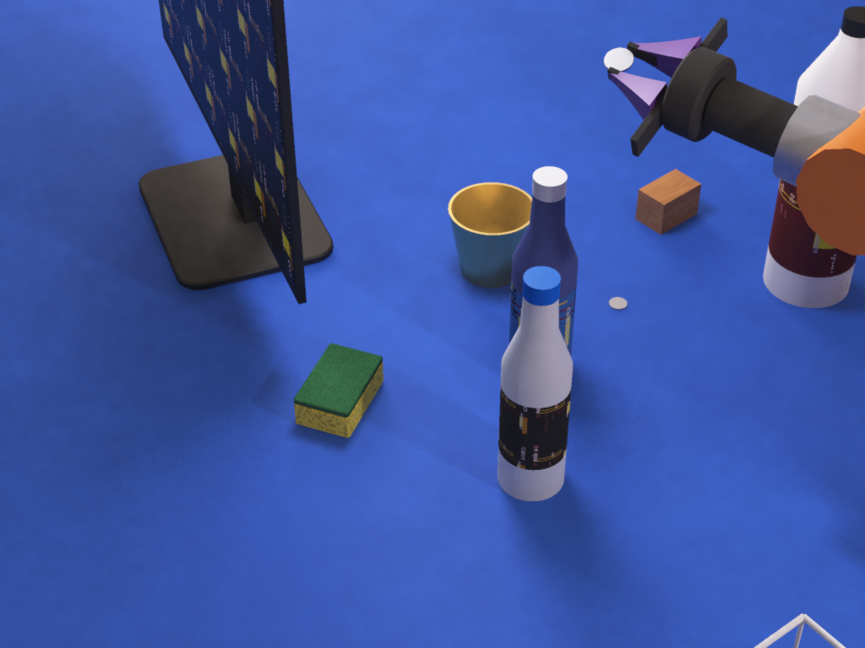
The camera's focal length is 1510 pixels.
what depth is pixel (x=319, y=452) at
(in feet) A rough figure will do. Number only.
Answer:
5
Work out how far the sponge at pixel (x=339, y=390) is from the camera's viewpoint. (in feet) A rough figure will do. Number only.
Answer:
5
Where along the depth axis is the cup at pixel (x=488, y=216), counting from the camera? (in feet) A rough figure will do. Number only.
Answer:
5
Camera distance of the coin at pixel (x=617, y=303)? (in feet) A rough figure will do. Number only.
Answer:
5
